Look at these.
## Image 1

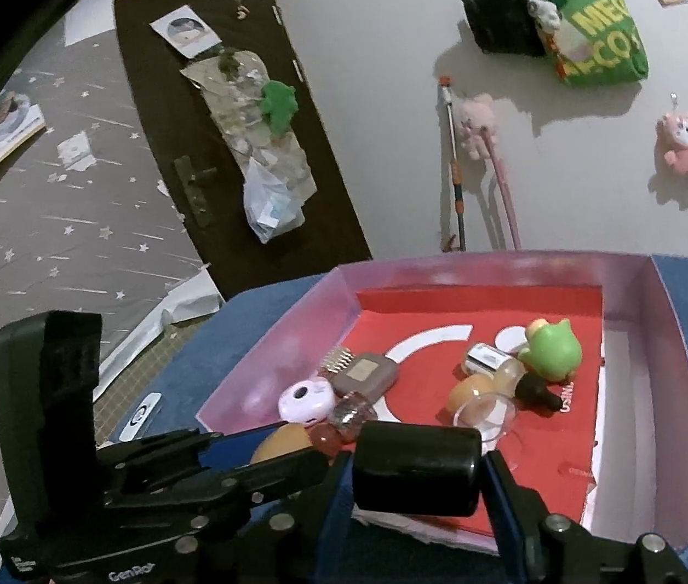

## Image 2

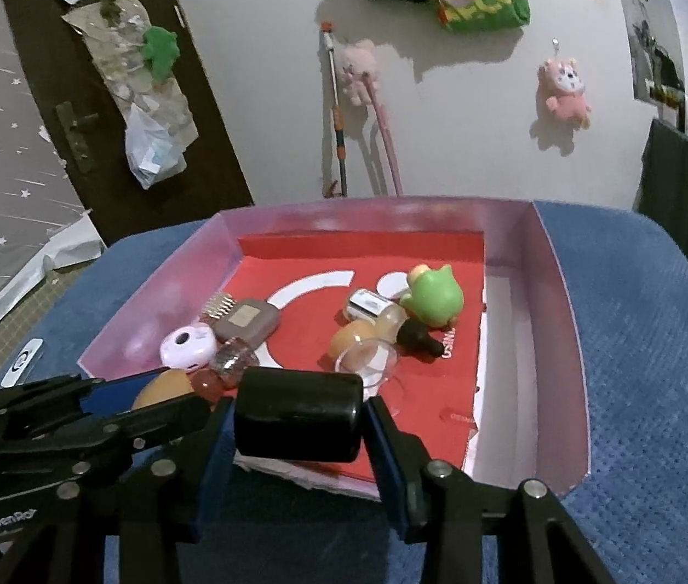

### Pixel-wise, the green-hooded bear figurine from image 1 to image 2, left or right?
left

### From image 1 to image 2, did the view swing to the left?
no

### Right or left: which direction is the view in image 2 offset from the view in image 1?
right

